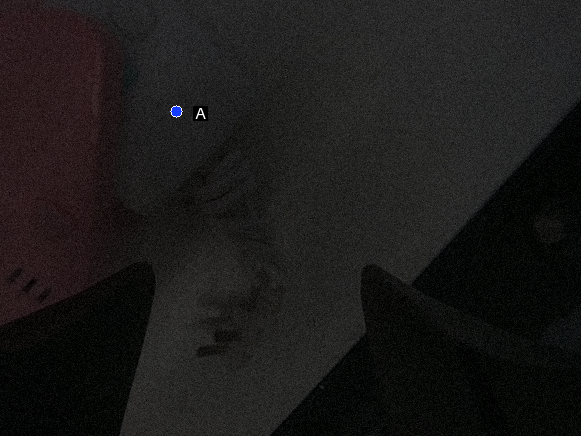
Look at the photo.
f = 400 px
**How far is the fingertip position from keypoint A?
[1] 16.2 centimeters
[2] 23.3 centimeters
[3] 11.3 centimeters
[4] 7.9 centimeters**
4

